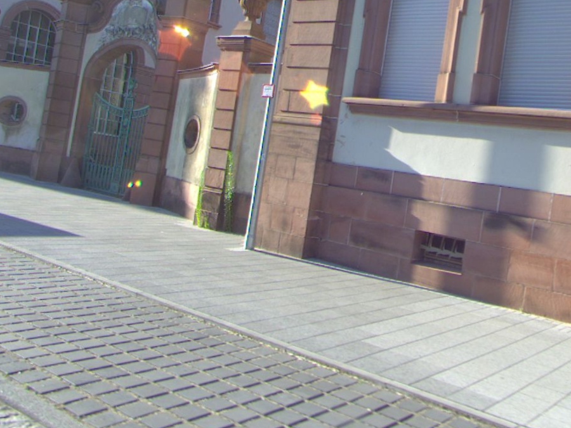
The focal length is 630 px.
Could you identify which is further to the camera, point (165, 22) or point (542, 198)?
point (165, 22)

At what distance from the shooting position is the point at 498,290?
7.65 metres

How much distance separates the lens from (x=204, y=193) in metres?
12.1

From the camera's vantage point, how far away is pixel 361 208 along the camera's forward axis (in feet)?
30.3

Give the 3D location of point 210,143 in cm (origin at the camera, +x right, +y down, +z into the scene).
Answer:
(-135, -128, 1218)

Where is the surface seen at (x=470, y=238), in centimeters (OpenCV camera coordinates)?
(242, 31, 797)

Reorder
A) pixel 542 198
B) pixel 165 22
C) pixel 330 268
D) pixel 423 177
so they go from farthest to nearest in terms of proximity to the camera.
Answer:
pixel 165 22, pixel 330 268, pixel 423 177, pixel 542 198

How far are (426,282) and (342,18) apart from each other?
13.7 ft

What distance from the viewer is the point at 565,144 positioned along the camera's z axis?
7.17 meters

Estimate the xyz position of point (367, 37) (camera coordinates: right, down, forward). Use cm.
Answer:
(124, -258, 933)

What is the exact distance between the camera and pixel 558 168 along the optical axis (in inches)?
285

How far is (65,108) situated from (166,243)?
9710mm

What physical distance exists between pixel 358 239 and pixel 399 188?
3.27 feet

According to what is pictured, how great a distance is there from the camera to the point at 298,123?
32.5 ft

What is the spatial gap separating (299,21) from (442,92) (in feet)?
9.80

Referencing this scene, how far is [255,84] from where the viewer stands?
11627 millimetres

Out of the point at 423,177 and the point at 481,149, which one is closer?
the point at 481,149

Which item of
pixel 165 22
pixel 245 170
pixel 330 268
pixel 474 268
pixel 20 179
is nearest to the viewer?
pixel 474 268

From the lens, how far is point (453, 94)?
825cm

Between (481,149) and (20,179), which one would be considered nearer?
(481,149)

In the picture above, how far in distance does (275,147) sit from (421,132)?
259 cm

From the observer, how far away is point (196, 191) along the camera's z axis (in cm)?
1293

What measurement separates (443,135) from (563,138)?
5.55 feet
